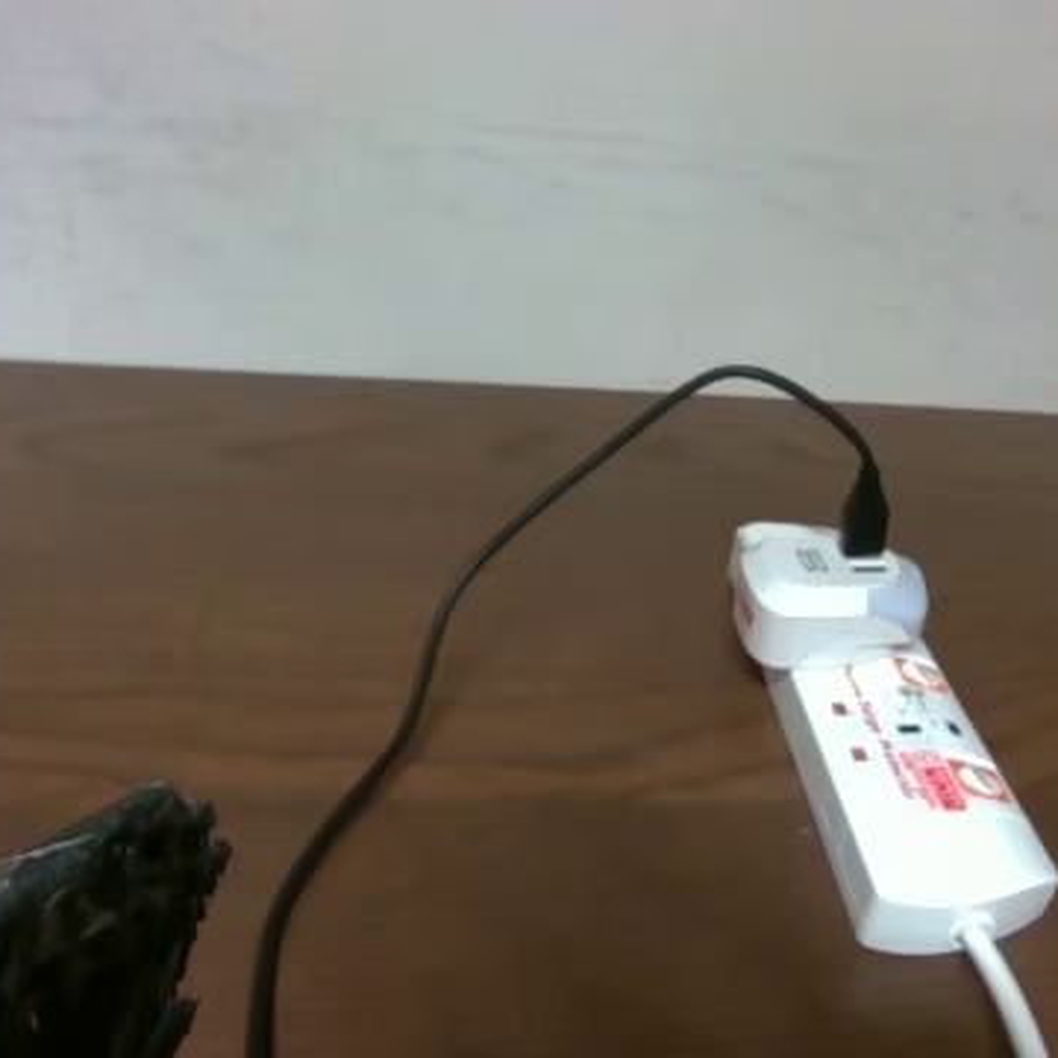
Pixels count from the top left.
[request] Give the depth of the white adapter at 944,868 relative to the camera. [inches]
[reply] 11.0
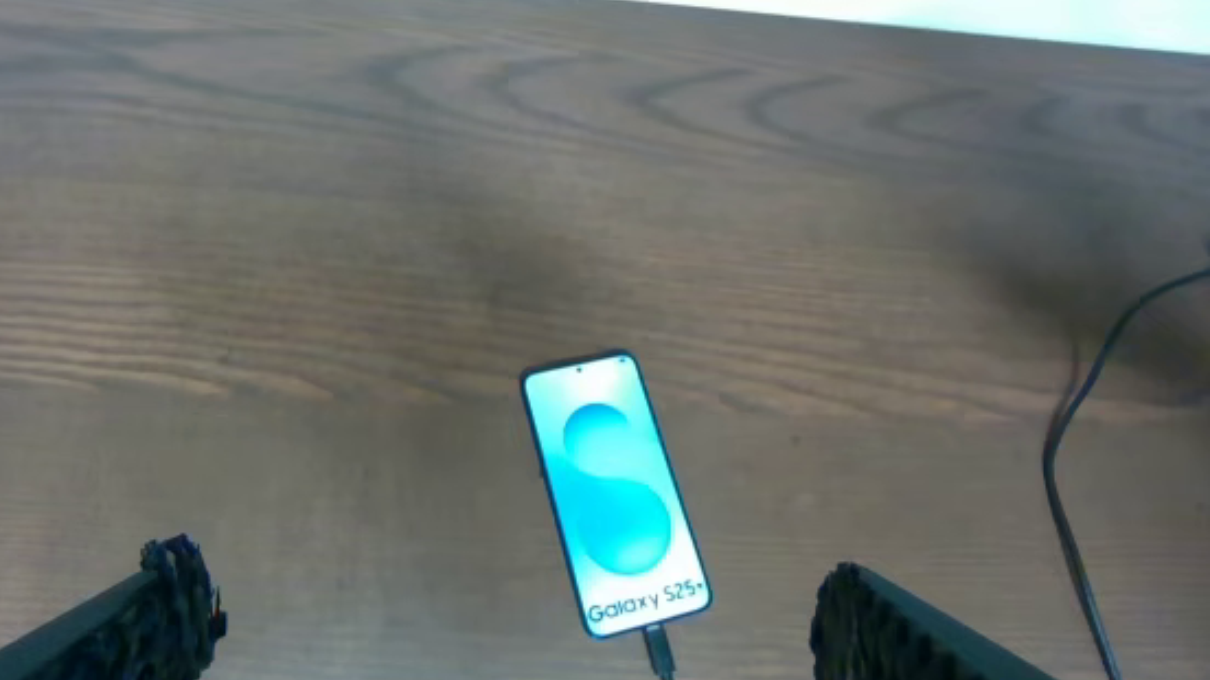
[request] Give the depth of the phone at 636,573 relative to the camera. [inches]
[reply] 15.8
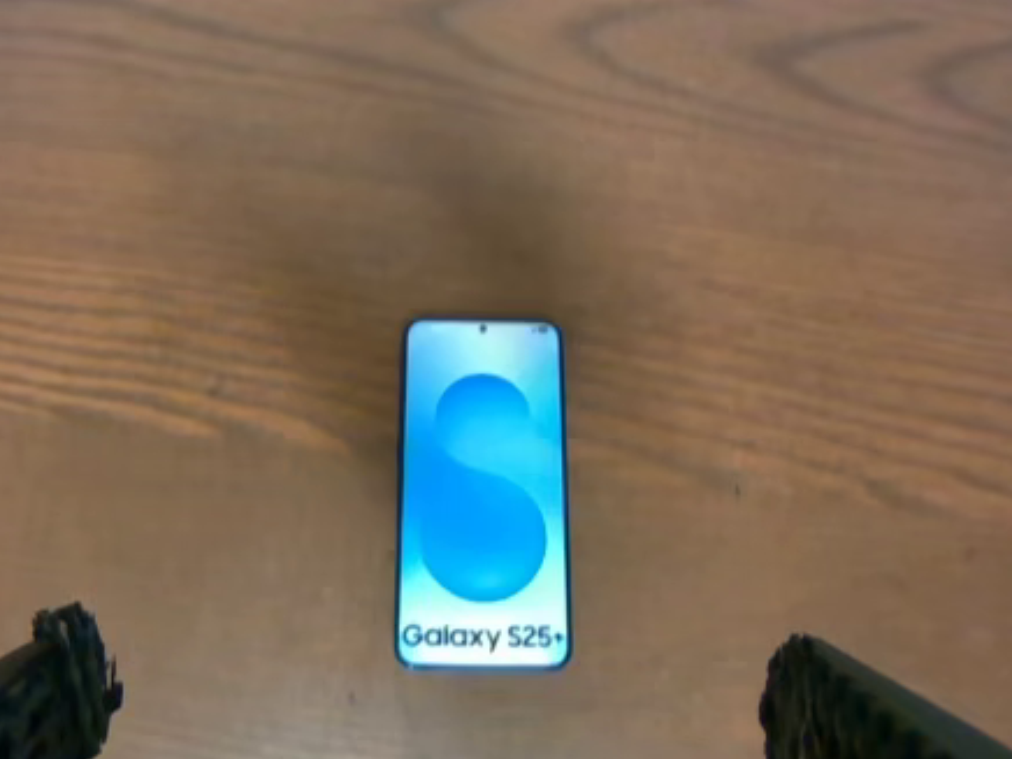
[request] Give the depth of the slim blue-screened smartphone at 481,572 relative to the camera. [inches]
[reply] 12.8
